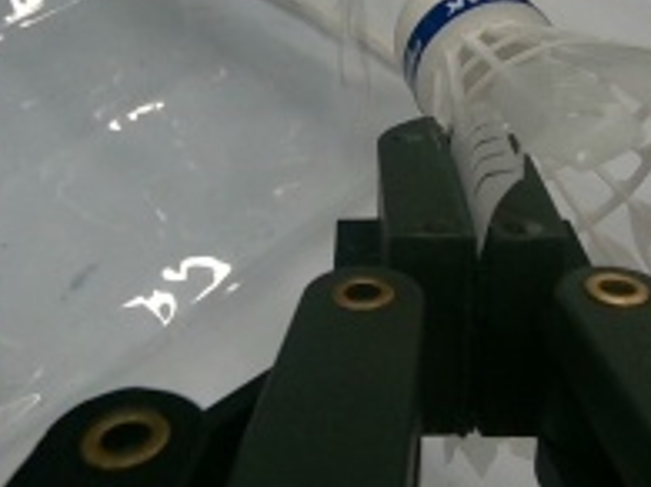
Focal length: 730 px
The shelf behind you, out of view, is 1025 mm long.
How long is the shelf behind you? The shelf behind you is 1025 mm long.
Who is nearer to the camera, point (472,88) or point (512,405)? Answer in a sentence. When point (472,88) and point (512,405) are compared by distance to the camera, the closer is point (512,405).
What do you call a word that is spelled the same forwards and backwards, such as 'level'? A word like that is called a palindrome.
Estimate the camera's range to point (35,368). [inches] Answer in a sentence. From where the picture was taken, point (35,368) is about 9.2 in away.
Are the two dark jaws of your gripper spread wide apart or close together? The two jaws are close together.
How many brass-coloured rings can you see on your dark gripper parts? There are three brass-coloured rings.
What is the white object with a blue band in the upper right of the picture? It is a shuttlecock.
